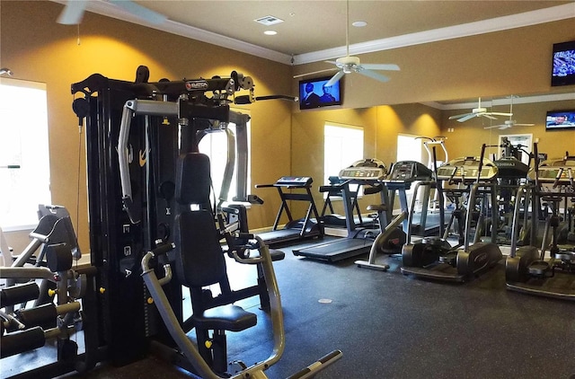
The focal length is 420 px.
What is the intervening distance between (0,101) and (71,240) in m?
2.92

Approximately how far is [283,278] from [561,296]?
289 centimetres

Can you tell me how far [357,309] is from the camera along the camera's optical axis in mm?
3973

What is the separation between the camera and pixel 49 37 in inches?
203

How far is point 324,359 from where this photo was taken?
258 cm

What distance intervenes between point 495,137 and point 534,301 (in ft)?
11.4

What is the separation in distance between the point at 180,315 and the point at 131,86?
5.54 ft

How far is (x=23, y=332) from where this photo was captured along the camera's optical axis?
6.95 ft

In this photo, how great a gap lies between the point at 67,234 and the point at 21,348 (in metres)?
1.13

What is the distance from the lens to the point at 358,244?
641 centimetres

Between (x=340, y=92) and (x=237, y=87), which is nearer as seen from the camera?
(x=237, y=87)

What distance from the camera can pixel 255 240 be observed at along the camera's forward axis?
279 centimetres

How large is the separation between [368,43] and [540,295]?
4.78 metres

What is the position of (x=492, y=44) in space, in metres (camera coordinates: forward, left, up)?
(6.12, -2.98, 2.11)

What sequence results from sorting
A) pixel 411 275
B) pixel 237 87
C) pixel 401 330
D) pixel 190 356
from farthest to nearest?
1. pixel 411 275
2. pixel 401 330
3. pixel 237 87
4. pixel 190 356

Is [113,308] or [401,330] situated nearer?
[113,308]

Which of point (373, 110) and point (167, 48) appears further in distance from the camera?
point (373, 110)

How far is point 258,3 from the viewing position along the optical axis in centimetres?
550

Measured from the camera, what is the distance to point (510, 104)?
636 cm

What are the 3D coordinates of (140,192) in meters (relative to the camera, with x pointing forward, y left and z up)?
(2.97, 1.04, -0.02)

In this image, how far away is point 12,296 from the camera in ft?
7.30

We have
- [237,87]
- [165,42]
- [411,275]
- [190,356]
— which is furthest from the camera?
[165,42]

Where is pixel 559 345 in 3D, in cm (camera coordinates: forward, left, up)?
(315, -203, -117)
